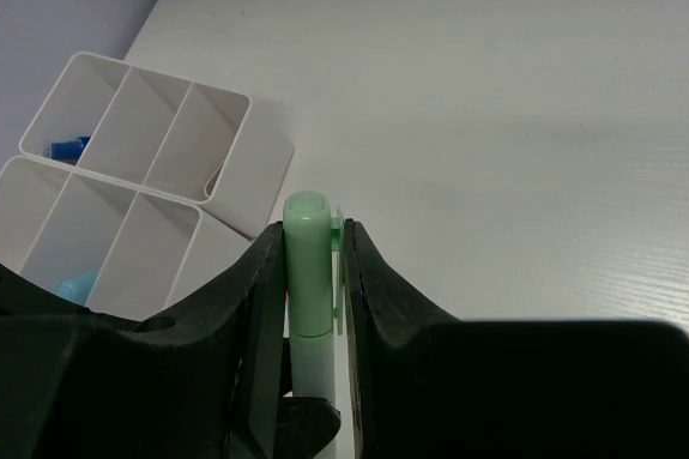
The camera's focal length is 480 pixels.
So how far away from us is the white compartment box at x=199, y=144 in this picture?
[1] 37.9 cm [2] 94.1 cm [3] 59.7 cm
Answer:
1
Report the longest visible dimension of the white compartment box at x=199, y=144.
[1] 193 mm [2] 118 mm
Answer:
1
